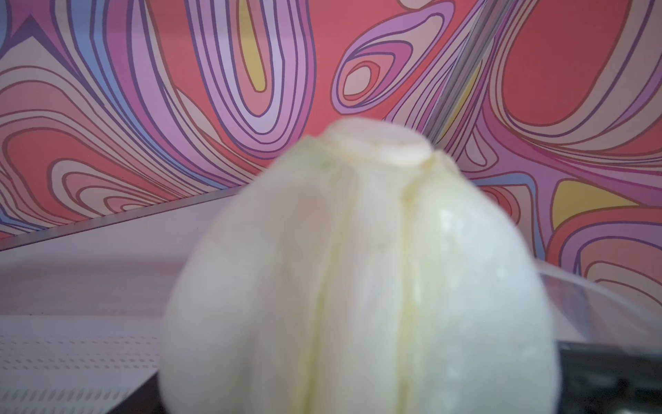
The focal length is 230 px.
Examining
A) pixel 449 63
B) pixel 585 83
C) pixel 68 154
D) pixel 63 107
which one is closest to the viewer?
pixel 63 107

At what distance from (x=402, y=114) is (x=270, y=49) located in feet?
1.15

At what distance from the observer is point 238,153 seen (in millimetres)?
466

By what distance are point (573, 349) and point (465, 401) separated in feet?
0.12

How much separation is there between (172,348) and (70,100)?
0.41 m

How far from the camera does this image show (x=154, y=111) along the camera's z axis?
1.171ft

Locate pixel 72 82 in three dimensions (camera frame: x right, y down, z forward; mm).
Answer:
(-336, -146, 298)

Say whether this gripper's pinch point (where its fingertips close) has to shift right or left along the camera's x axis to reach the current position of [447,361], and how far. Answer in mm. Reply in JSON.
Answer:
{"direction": "right", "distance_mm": 43}

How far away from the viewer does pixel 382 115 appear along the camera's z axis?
21.96 inches

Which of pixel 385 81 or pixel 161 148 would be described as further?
pixel 385 81

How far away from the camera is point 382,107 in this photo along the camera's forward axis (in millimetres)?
541

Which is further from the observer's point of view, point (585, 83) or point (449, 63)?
point (449, 63)

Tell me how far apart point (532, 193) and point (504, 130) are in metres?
0.14

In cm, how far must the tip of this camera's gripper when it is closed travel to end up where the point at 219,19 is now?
39.5

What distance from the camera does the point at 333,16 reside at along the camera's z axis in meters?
0.37

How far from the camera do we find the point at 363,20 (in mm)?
394

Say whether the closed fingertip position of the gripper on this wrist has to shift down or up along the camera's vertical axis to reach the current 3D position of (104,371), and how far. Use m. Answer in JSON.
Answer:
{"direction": "down", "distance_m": 0.140}

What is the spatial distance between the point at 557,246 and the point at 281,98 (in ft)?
1.98

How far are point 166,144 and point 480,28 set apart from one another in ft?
2.12

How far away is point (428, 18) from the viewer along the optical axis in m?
0.44

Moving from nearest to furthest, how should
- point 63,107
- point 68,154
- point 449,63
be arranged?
1. point 63,107
2. point 68,154
3. point 449,63

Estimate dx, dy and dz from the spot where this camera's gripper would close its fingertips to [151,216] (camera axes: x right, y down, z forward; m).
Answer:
(-0.337, -0.029, 0.335)

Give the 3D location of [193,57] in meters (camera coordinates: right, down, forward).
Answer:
(-0.202, -0.197, 0.333)

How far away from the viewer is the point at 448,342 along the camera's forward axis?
91mm

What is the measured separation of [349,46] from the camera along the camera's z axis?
1.357 ft

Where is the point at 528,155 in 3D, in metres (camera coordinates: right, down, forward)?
(0.396, -0.090, 0.468)

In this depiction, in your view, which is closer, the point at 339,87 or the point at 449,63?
the point at 339,87
